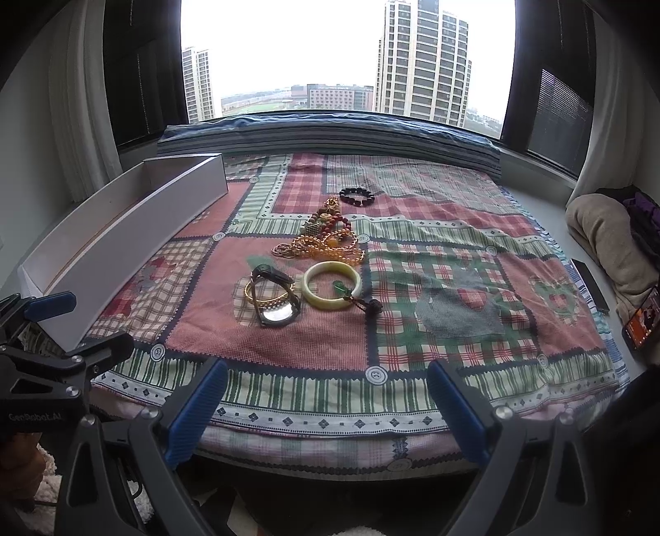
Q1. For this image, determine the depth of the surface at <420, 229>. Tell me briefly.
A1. It's 427 mm away.

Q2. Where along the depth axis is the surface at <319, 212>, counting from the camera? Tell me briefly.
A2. The camera is 460 mm from the surface at <319, 212>.

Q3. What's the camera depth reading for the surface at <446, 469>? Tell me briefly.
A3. Estimated at 186 mm.

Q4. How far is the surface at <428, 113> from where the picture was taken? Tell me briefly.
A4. Roughly 715 mm from the viewpoint.

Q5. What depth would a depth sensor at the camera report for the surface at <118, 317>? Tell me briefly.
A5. That's 282 mm.

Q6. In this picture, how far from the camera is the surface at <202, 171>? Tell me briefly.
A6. 437 mm.

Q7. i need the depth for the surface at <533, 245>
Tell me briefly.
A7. Depth: 409 mm.

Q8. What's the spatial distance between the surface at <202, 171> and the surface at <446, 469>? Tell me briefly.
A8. Somewhere around 618 mm.

